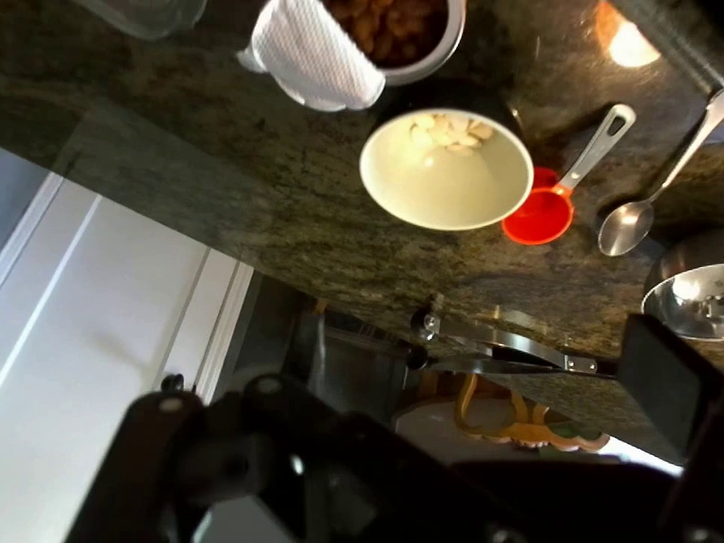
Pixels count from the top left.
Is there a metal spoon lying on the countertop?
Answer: Yes, there is.
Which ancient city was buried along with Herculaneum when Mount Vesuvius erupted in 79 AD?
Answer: Pompeii was buried in that eruption.
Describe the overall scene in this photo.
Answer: A dark, mottled stone kitchen counter is seen at a tilted angle, with containers of food, measuring and eating utensils, and a shiny metal bowl on it. White cabinetry is at the left, and dark gripper parts fill much of the lower edge.
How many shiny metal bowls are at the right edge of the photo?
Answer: One.
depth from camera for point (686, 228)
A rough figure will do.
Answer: The depth is 458 mm.
